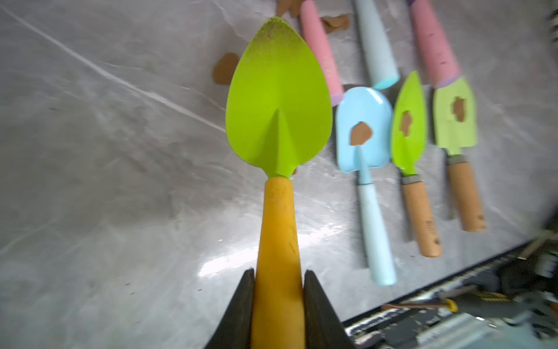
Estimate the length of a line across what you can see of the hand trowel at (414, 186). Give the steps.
Actual size ~ 18.2 cm
Edges: (403, 84), (422, 254)
Apparent size = sqrt((422 - 403)**2 + (254 - 84)**2) = 171 px
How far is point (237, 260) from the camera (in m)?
0.199
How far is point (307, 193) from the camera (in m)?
0.216
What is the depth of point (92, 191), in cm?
16.9
